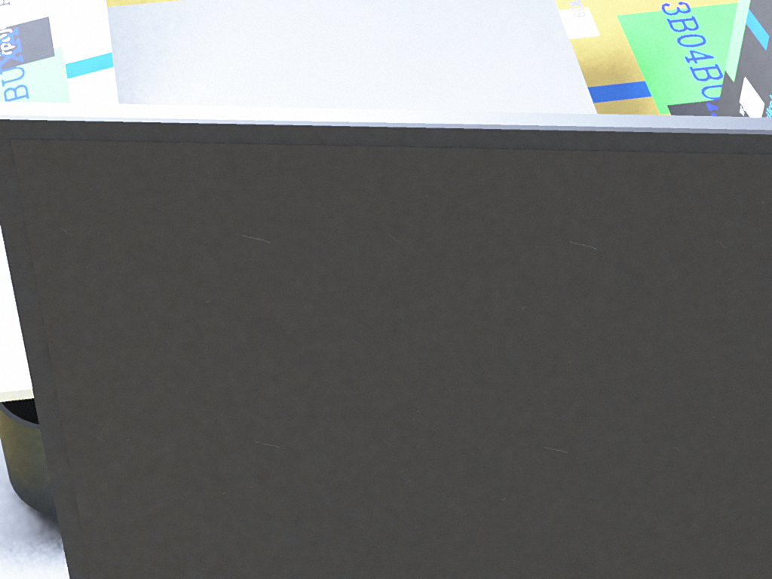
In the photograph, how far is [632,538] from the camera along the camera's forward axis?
0.72 meters

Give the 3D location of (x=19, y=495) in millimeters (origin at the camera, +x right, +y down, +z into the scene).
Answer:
(-208, 117, 1021)

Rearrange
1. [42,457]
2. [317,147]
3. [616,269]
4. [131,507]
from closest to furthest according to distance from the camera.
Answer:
1. [317,147]
2. [616,269]
3. [131,507]
4. [42,457]

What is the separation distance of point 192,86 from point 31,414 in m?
0.21

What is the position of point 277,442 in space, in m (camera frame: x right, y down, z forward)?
(-0.041, 0.058, 0.679)

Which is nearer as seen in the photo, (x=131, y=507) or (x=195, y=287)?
(x=195, y=287)

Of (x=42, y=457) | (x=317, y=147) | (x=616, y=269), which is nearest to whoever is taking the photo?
(x=317, y=147)

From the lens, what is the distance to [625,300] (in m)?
0.62

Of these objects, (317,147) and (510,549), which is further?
(510,549)

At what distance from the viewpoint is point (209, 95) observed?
100.6cm

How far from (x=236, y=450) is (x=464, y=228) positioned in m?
0.14

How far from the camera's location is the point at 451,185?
0.58 m

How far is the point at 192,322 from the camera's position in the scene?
0.63 meters

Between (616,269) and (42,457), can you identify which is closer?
(616,269)

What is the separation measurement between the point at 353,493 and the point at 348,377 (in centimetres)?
6.9

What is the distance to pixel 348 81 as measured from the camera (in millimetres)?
1017

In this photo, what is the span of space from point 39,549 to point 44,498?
0.03m

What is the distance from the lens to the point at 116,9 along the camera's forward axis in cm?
105.9

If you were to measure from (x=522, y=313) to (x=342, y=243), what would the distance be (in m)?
0.07

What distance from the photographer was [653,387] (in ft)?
2.14

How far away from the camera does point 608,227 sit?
23.42 inches

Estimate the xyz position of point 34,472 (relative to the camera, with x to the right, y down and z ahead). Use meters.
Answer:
(-0.193, 0.100, 0.990)

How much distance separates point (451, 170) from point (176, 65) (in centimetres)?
47.7
